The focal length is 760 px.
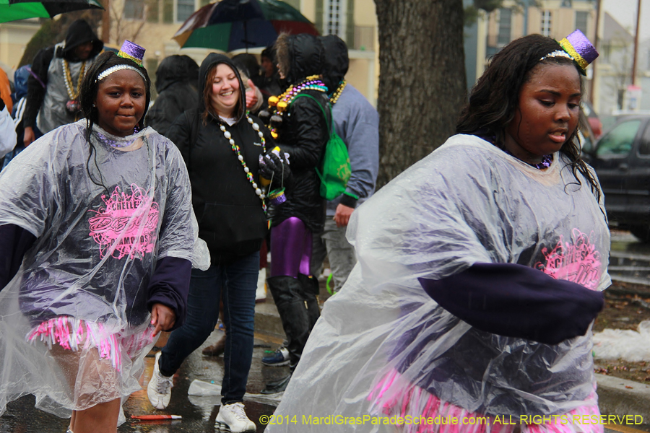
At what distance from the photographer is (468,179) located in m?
2.07

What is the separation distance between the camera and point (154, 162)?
2971 mm

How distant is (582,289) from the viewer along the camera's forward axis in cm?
186

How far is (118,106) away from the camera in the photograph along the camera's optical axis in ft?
9.48

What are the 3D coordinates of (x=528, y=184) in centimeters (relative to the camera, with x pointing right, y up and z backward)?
(58, 9, -215)

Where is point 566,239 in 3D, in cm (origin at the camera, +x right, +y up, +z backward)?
(68, -6, -213)

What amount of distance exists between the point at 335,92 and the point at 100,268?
2751 millimetres

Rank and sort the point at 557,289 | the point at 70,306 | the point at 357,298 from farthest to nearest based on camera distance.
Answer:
the point at 70,306, the point at 357,298, the point at 557,289

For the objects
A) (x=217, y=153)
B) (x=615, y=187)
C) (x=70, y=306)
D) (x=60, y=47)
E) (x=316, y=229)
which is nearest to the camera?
(x=70, y=306)

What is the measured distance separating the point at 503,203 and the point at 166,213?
4.84 ft

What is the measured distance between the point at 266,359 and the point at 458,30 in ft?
11.8

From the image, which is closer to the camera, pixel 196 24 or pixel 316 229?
pixel 316 229

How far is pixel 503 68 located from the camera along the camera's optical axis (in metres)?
2.20

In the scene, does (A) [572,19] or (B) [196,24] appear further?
(A) [572,19]

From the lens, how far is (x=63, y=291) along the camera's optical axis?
8.87ft

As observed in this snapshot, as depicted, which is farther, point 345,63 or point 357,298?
point 345,63

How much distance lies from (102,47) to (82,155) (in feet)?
13.9

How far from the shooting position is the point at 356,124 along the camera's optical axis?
510cm

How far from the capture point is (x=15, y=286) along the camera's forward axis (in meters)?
2.72

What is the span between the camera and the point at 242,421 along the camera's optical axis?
155 inches

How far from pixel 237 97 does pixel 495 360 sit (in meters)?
2.44

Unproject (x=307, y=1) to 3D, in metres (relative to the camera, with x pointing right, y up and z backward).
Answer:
(-0.83, 10.07, -35.66)

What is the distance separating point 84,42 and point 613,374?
494 centimetres
